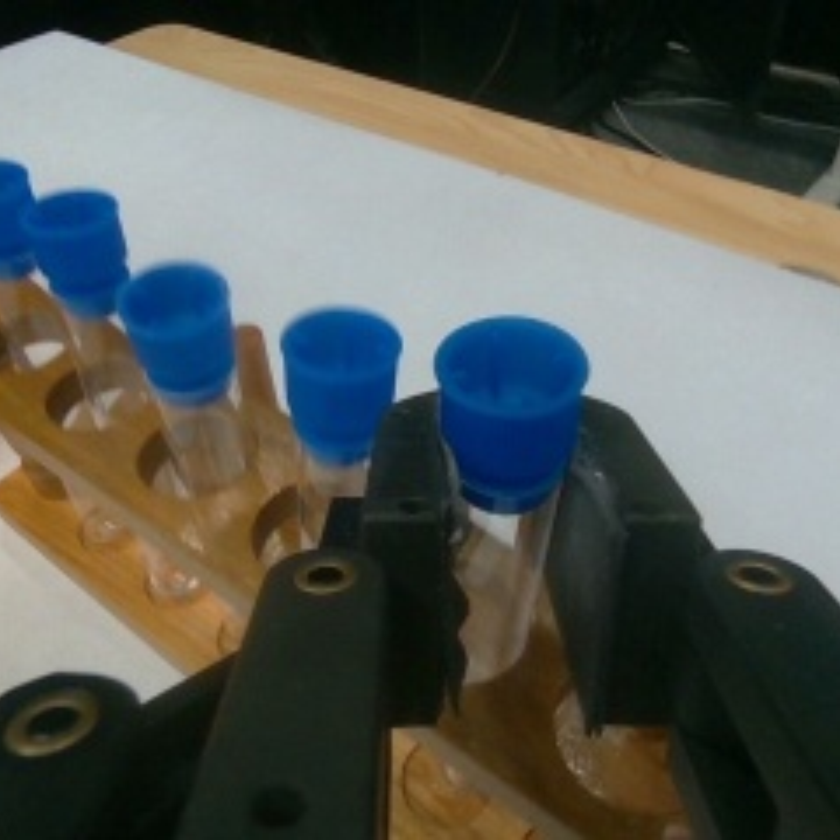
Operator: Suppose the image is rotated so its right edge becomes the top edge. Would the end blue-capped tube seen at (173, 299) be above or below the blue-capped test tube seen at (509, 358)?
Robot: Below
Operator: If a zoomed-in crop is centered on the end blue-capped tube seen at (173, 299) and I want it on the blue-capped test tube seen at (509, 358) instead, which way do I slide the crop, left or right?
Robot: Right
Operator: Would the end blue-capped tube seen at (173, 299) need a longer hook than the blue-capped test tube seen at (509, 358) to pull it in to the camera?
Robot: Yes
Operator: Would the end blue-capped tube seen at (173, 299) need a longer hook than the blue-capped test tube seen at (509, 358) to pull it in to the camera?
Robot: Yes
